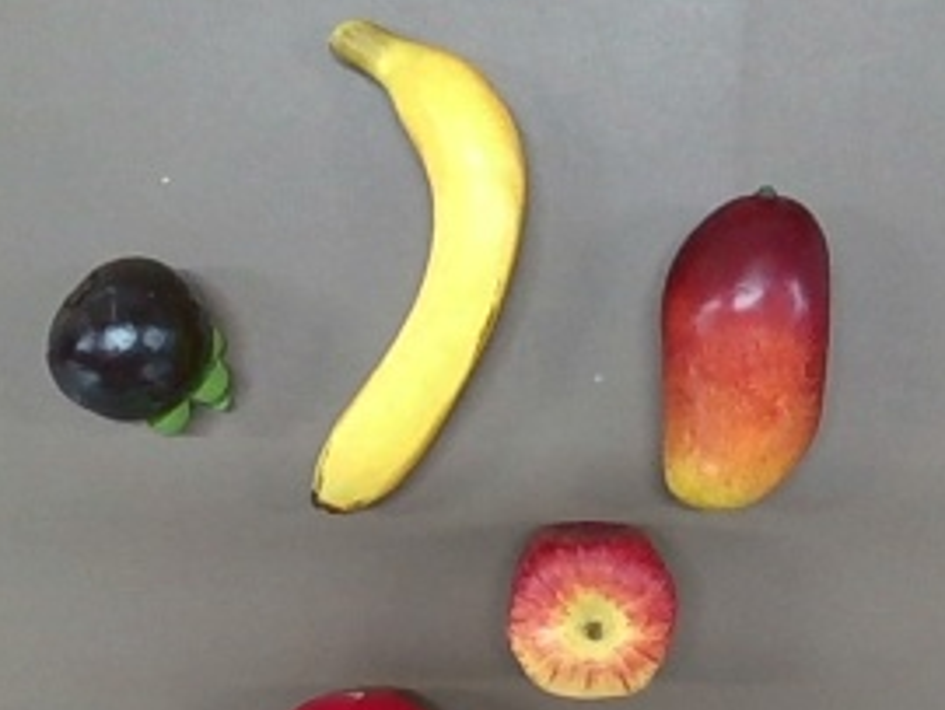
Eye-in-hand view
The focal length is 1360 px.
In the real world, how wide is the long red-orange fruit in cm?
Answer: ~6.0 cm.
Please tell me how long the long red-orange fruit is. Answer in cm.
Answer: ~11.5 cm.
how far away is the banana from the camera in this shot
Answer in cm.
Answer: ~50.5 cm.
